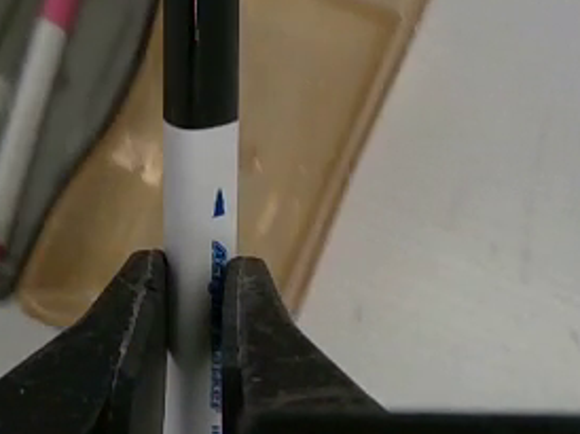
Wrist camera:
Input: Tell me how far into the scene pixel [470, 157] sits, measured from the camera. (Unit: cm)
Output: 32.1 cm
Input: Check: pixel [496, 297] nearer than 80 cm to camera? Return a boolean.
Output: True
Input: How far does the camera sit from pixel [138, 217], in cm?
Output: 31.5 cm
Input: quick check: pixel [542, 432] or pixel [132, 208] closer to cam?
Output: Pixel [542, 432]
